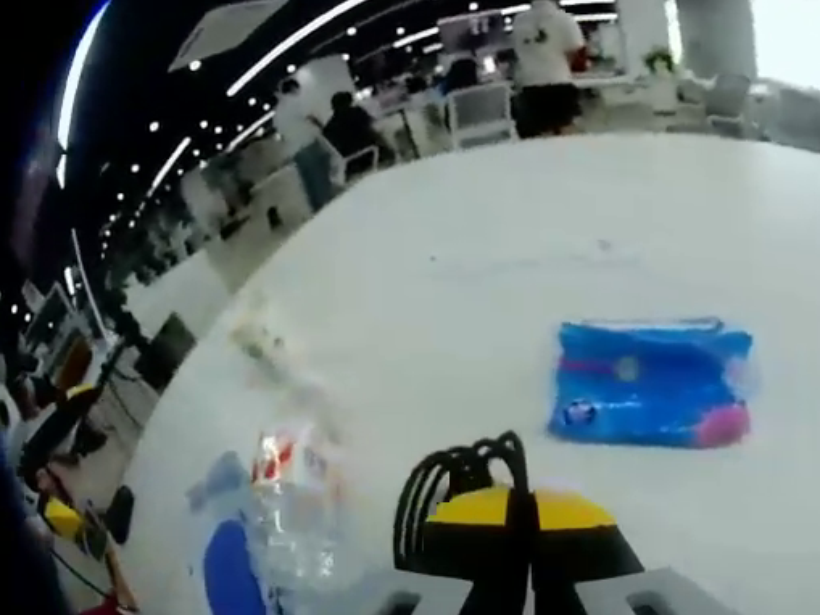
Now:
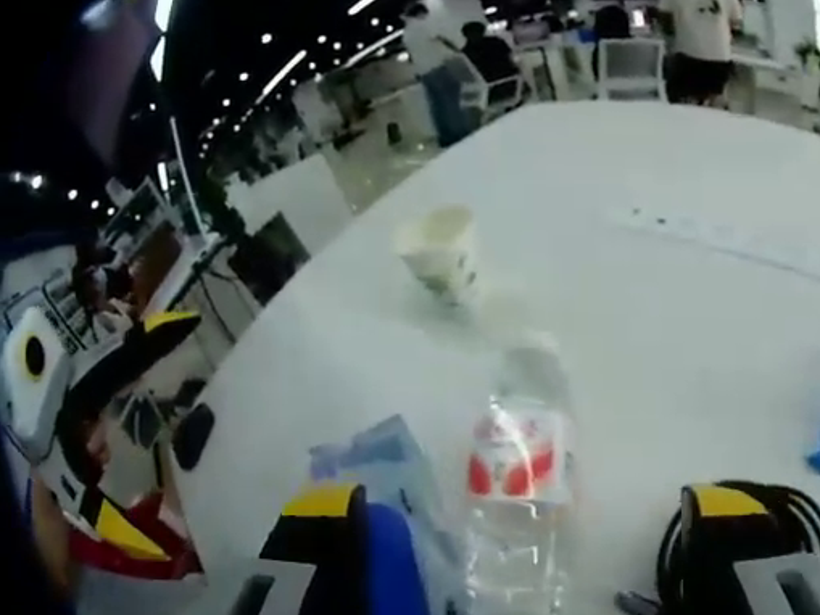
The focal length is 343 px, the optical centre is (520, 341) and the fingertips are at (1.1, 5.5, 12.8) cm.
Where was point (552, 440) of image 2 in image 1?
[296, 439]
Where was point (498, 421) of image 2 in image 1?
[266, 433]
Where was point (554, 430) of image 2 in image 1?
[300, 433]
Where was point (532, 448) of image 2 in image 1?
[280, 446]
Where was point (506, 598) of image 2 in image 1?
[297, 572]
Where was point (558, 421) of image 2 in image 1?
[307, 427]
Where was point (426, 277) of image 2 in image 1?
[247, 348]
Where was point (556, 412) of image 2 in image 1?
[308, 422]
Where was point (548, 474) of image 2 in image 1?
[288, 461]
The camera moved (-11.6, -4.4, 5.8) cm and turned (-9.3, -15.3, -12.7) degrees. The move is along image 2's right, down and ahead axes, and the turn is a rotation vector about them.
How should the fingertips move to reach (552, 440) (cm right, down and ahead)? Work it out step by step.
Match in image 1: (296, 439)
Lens distortion: too large to triangulate
Depth by eye: about 15.9 cm
Right of the camera: about 1.5 cm
Down from the camera: about 4.8 cm
Offset = (right, down, depth) - fingertips = (1.5, 4.8, 15.9) - (1.1, 5.5, 12.8) = (0.4, -0.7, 3.1) cm
Between the fingers? no
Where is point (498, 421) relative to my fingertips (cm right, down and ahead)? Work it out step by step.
Match in image 1: (266, 433)
Lens distortion: too large to triangulate
Depth by eye: about 17.0 cm
Right of the camera = (x - centre x) * depth / focal length = (498 - 520) * 17.0 / 343 = -1.1 cm
Down from the camera = (y - centre y) * depth / focal length = (421 - 341) * 17.0 / 343 = 4.0 cm
Offset = (right, down, depth) - fingertips = (-1.1, 4.0, 17.0) - (1.1, 5.5, 12.8) = (-2.2, -1.5, 4.2) cm
Between the fingers? no
